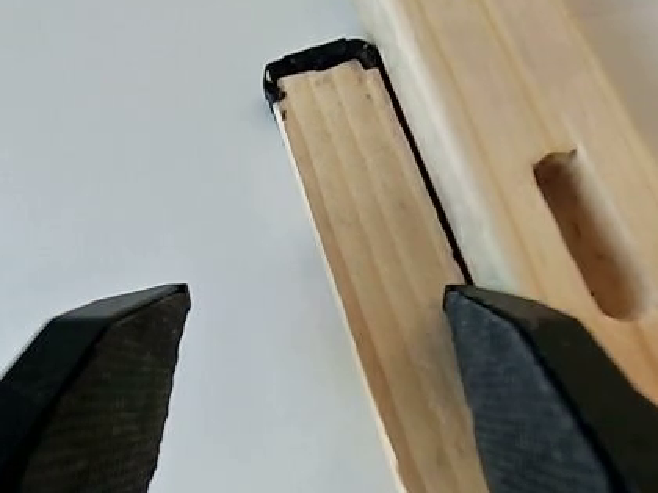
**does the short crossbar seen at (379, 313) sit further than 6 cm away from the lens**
yes

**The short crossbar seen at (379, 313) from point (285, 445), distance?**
about 4.0 cm

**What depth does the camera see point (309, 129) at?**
about 12.4 cm

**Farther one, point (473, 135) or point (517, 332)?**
point (473, 135)

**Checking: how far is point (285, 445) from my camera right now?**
about 11.4 cm

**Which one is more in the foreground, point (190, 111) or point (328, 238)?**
point (328, 238)

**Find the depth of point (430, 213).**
about 11.6 cm

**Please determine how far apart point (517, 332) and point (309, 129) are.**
about 7.7 cm

